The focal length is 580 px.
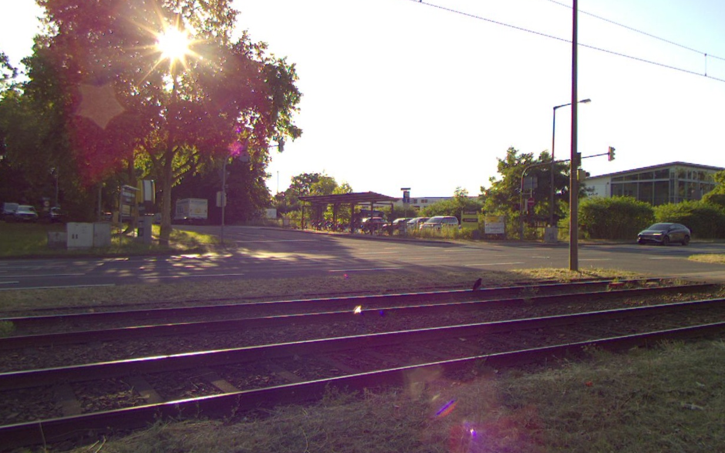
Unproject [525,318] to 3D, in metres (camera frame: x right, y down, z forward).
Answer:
(2.44, 1.35, 9.10)

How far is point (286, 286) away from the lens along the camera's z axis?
11480mm

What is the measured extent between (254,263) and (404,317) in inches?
422

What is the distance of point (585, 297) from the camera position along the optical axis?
40.2 ft

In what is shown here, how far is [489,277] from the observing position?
584 inches

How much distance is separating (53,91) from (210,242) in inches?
535

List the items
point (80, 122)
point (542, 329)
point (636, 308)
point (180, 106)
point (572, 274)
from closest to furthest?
point (542, 329) → point (636, 308) → point (572, 274) → point (80, 122) → point (180, 106)

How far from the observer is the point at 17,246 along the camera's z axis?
2393cm

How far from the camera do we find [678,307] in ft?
36.4

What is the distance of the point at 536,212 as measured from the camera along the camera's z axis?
5874cm

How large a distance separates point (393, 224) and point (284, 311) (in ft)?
152

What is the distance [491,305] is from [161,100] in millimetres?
32059

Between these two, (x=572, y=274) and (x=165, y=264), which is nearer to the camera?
(x=572, y=274)

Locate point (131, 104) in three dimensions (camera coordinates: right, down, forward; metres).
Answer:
(-14.56, -7.37, 35.00)

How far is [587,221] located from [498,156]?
961cm

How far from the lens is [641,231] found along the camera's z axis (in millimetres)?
46460

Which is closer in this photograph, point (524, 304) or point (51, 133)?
point (524, 304)

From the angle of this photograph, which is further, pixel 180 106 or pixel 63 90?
pixel 180 106

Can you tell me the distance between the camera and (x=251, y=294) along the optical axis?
426 inches

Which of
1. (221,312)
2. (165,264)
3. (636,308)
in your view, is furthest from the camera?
(165,264)

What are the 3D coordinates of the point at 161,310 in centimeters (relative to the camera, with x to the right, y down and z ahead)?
(-324, 131, 907)

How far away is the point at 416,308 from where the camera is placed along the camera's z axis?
10099 millimetres

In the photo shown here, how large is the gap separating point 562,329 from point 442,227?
121 ft
